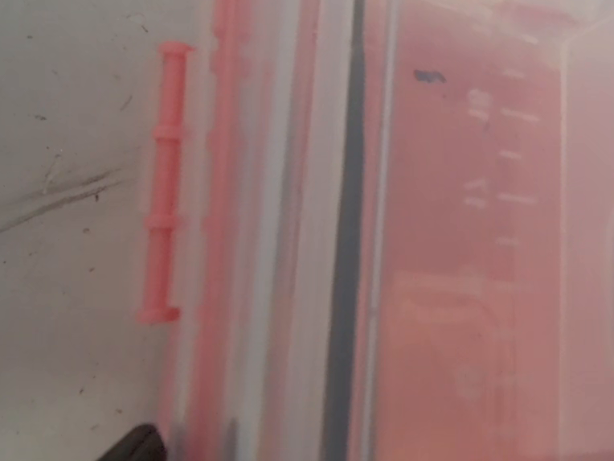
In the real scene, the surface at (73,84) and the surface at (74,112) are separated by 0.7 cm, point to point.
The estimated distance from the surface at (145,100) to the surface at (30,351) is 6.7 cm.
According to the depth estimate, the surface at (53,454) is 16.4 cm from the camera.
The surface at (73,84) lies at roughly 16.4 cm from the camera.
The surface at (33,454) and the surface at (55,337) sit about 2.6 cm from each other.
